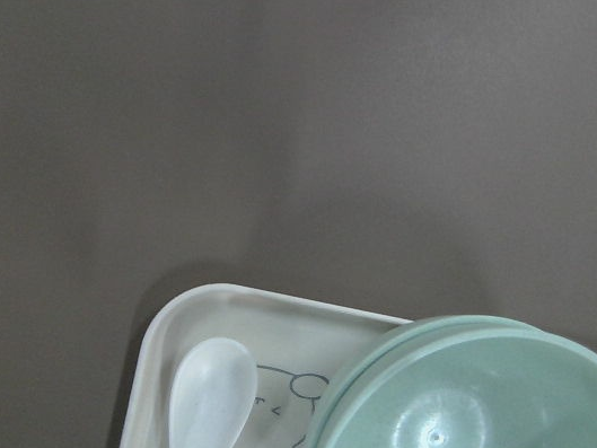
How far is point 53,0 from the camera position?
230mm

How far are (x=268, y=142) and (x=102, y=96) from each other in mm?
77

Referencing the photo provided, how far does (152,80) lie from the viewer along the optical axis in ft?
0.78

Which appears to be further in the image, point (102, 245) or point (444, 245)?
point (444, 245)

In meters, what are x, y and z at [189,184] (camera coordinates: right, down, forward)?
(-0.050, -0.018, 0.241)

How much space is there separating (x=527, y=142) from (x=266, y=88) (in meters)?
0.14

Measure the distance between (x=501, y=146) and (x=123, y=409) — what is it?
222 mm

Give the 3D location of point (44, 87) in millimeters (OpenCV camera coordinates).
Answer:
(-112, -60, 230)

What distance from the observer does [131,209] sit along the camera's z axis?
9.34 inches

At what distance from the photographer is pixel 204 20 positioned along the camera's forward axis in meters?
0.24

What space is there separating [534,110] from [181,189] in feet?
0.60

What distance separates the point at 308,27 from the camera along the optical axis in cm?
24.9

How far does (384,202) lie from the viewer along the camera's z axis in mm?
257

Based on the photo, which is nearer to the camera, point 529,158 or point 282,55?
point 282,55

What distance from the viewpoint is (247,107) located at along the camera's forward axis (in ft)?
0.80

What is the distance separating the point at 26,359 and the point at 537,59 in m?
0.28

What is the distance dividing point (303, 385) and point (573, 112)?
0.645 feet

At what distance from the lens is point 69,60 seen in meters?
0.23

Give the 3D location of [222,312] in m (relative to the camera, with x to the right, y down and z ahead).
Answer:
(-0.035, 0.040, 0.242)

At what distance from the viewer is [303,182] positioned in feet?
0.82

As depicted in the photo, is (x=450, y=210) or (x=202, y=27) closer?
(x=202, y=27)
